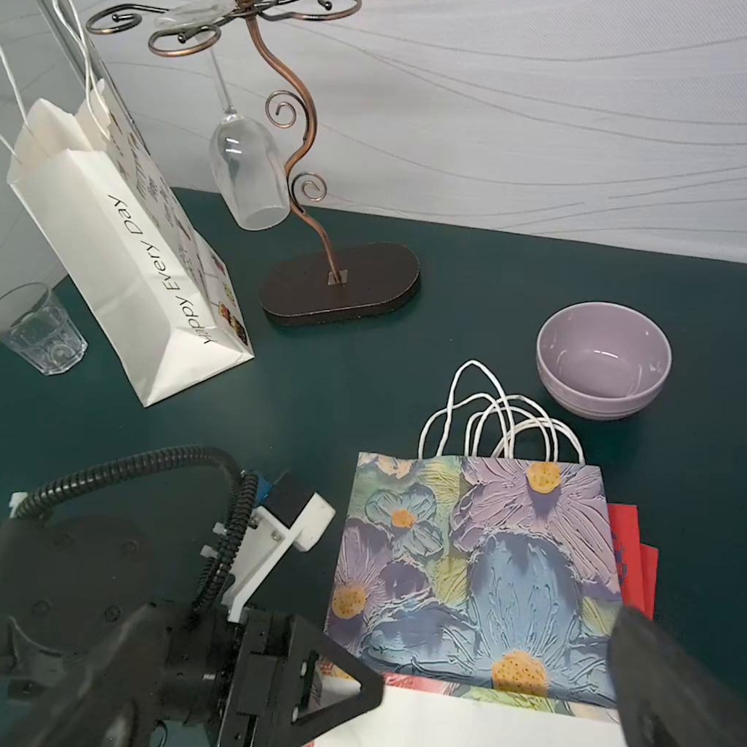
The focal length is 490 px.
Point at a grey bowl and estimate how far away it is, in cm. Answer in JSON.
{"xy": [601, 345], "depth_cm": 49.6}
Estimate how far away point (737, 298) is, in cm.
53.8
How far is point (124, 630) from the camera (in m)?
0.083
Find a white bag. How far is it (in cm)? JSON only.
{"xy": [89, 185], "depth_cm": 45.4}
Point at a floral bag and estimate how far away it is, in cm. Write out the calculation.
Location: (475, 580)
Edge pixels: (349, 502), (613, 552)
Size in the image = √((613 − 349)² + (552 − 502)²) = 269 px
True size ≈ 20.7 cm
Distance = focal length × true size ÷ size in the image = 490 × 20.7 ÷ 269 = 37.7 cm
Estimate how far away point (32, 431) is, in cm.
59.2
